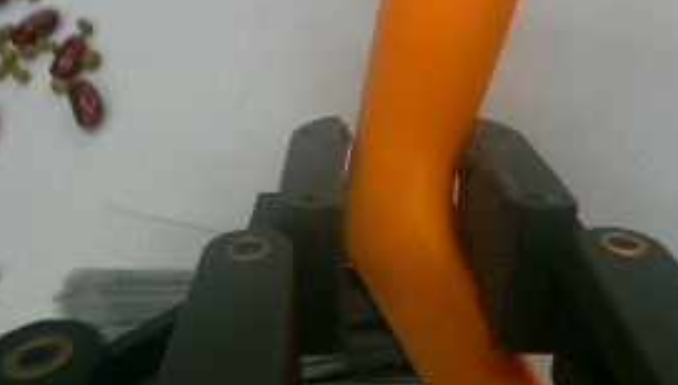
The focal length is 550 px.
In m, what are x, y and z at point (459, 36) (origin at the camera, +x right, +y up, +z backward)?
(0.018, 0.023, -0.079)

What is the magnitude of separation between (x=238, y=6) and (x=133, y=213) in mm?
71

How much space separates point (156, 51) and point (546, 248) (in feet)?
0.44

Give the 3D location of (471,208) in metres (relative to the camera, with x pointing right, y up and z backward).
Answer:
(0.021, -0.003, -0.087)

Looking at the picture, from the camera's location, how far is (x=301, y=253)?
75 mm

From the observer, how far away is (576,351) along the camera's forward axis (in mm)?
70

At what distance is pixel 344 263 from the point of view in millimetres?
77

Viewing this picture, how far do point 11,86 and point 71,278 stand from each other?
6.6 cm

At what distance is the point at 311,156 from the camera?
3.42 inches

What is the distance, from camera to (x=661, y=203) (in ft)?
0.43

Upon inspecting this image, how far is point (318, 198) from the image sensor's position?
0.07 metres

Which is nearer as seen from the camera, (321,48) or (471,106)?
(471,106)

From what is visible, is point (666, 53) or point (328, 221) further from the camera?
point (666, 53)

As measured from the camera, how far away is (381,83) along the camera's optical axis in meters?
0.08

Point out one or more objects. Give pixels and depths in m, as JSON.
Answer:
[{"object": "orange-handled grey-bristled brush", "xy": [444, 58], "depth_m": 0.079}]

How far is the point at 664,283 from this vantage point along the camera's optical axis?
6.2cm

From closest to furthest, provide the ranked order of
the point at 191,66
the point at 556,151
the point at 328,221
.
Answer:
the point at 328,221 → the point at 556,151 → the point at 191,66

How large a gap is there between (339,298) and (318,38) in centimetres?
10.4
